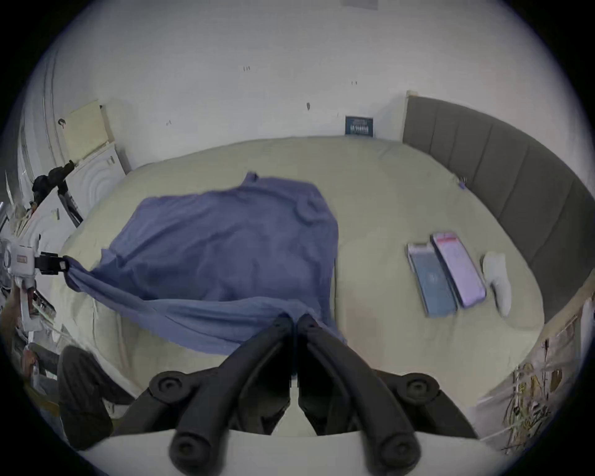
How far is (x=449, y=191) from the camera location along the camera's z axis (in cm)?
39.3

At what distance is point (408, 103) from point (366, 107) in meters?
0.264

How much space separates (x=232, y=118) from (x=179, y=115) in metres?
0.407

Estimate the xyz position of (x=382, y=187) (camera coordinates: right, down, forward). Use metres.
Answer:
(0.234, -0.139, 0.435)

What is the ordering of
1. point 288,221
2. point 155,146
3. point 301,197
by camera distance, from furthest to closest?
point 155,146, point 301,197, point 288,221

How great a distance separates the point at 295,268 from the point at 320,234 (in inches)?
3.52

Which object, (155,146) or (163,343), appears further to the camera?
(155,146)

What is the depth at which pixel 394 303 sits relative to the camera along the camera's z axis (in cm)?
22.7

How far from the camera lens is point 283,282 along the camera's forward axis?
0.251m

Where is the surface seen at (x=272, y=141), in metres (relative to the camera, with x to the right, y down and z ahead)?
(-0.138, -0.544, 0.886)

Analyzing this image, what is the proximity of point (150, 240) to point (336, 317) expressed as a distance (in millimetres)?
405

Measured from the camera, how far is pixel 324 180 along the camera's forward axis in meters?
0.474

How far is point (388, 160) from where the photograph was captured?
1.866ft

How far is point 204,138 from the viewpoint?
0.959 meters

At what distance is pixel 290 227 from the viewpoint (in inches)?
12.91

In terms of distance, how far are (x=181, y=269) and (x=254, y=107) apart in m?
1.014

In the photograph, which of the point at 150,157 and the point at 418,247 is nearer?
the point at 418,247

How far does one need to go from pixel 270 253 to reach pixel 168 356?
9.29 inches

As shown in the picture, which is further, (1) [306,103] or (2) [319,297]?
(1) [306,103]

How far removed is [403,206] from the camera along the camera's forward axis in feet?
1.218

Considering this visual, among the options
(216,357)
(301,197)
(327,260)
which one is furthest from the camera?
(301,197)

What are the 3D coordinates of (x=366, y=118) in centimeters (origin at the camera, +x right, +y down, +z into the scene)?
(41.8, -72.5, 85.9)

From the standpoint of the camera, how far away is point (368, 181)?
1.513 feet
